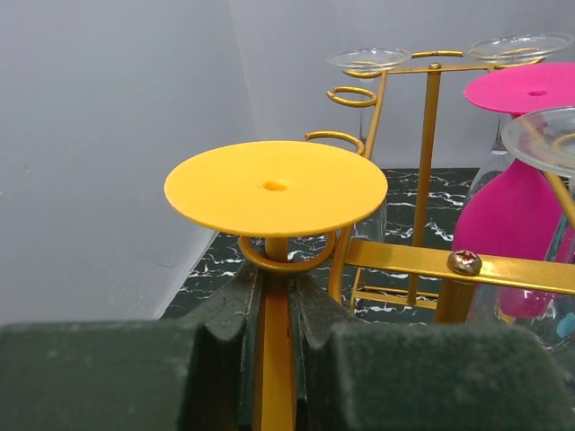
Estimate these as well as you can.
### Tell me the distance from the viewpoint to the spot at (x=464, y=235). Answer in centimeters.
Depth: 26.7cm.

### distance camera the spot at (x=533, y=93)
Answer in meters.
Roughly 0.198m from the viewpoint.

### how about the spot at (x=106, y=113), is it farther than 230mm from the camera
Yes

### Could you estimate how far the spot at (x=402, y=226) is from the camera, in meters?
Close to 0.637m.

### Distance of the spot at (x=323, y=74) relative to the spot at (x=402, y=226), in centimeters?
~38.9cm

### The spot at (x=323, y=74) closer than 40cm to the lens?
No

